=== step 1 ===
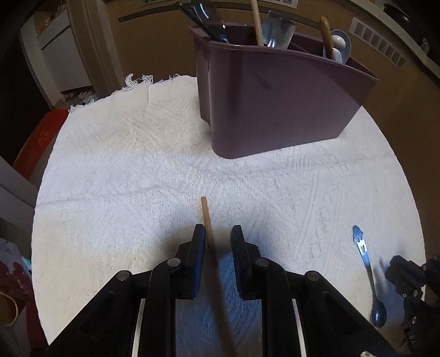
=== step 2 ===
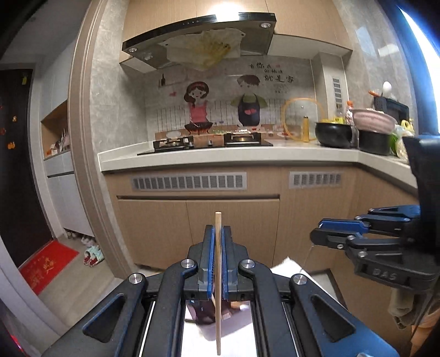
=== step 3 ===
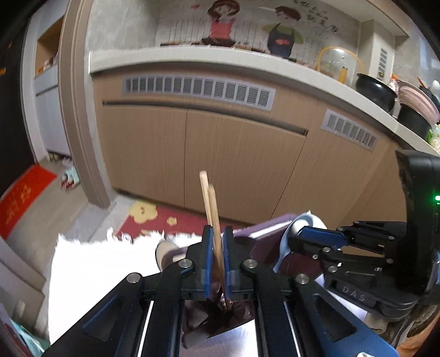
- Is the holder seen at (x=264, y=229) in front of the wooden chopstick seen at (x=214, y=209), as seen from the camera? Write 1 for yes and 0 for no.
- 0
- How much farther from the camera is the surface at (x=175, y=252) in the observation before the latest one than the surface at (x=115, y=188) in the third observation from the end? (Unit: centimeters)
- 80.4 centimetres.
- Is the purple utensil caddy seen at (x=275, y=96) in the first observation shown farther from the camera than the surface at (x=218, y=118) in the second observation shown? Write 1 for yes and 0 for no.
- 0
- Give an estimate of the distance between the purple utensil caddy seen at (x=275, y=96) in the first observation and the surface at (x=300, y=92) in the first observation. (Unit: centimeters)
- Roughly 2.2 centimetres.
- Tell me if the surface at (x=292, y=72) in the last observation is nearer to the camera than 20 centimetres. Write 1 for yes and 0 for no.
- 0
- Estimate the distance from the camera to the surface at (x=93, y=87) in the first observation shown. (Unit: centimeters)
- Roughly 62.4 centimetres.
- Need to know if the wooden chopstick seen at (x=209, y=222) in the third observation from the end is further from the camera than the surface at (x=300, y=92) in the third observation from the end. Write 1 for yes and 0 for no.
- 1
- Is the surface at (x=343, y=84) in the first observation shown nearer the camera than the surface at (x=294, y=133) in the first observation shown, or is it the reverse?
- The surface at (x=343, y=84) in the first observation shown.
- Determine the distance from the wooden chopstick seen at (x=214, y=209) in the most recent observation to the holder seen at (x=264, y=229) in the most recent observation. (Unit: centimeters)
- Roughly 8.7 centimetres.
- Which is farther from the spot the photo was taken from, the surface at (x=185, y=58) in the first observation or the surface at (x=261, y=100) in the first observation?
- The surface at (x=185, y=58) in the first observation.
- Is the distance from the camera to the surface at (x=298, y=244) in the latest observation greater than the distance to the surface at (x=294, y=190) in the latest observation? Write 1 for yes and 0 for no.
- 0
